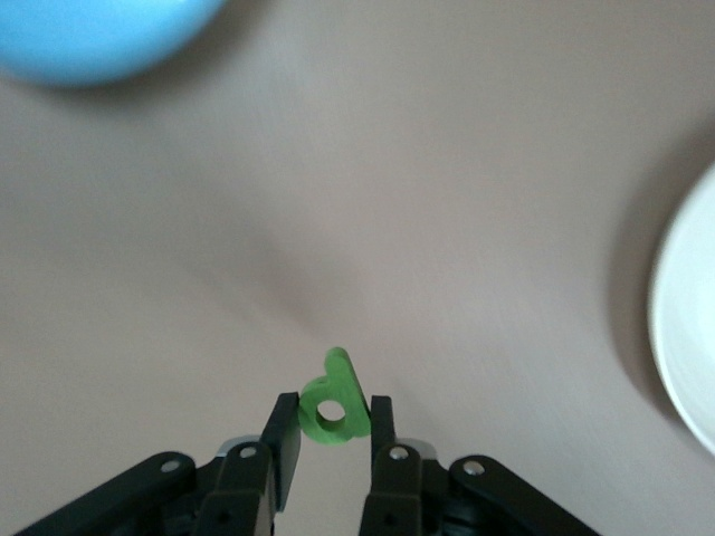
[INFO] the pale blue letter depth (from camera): no pale blue letter in view
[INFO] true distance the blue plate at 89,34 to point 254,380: 19.9 cm
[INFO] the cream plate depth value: 22.3 cm
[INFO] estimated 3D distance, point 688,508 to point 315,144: 29.6 cm
